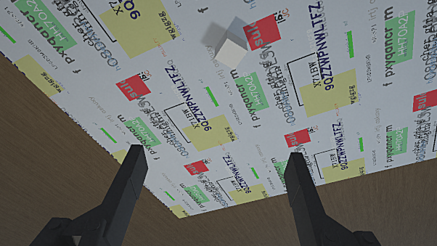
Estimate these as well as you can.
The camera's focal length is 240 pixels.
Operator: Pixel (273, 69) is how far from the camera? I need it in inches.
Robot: From the viewpoint of this photo, pixel (273, 69) is 15.9 in away.
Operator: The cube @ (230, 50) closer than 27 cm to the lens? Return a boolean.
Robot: false
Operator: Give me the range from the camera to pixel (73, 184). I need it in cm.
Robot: The camera sees pixel (73, 184) at a depth of 188.6 cm.
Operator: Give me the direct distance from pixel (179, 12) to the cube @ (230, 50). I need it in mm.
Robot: Going straight from pixel (179, 12) to the cube @ (230, 50) covers 92 mm.
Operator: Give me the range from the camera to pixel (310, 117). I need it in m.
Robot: In this image, the depth of pixel (310, 117) is roughly 0.468 m.
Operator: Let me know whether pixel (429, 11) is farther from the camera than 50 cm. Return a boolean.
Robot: false
